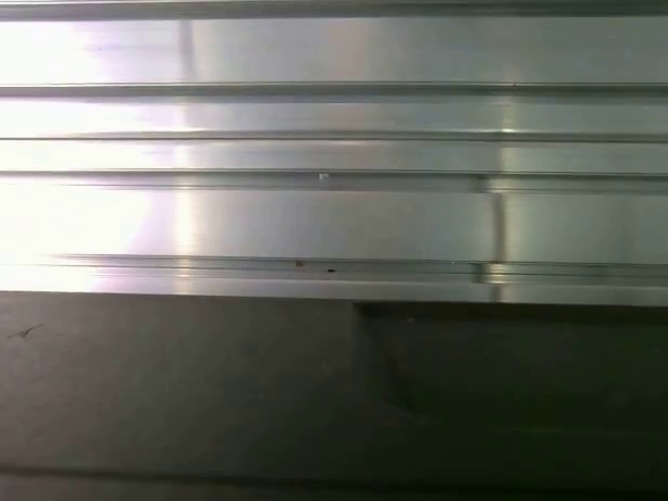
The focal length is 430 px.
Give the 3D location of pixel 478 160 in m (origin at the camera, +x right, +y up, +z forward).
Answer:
(0.067, 0.042, 0.203)

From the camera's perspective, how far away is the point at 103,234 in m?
0.213

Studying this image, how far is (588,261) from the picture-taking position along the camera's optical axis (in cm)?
20.6

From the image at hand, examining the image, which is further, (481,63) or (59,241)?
(59,241)

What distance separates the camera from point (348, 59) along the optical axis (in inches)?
7.63

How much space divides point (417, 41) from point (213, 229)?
128 mm

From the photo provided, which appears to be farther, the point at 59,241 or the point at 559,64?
the point at 59,241

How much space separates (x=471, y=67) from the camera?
0.633 feet

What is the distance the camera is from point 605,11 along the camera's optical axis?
0.624 feet

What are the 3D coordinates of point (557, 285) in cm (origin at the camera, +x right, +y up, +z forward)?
(10.7, -1.7, 20.7)

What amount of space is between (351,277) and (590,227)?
0.379 feet

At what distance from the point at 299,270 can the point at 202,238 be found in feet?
0.164

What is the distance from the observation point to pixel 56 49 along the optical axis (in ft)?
0.651

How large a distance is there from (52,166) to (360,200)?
0.495 feet

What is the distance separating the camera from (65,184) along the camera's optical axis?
211 millimetres

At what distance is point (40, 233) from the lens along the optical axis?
0.213 meters

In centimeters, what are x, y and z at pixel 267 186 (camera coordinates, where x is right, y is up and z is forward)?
(-3.2, 3.1, 20.9)

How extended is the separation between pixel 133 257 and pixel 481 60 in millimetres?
188

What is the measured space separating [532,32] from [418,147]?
0.227 ft

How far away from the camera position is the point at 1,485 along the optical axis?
0.169 metres

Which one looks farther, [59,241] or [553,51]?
[59,241]
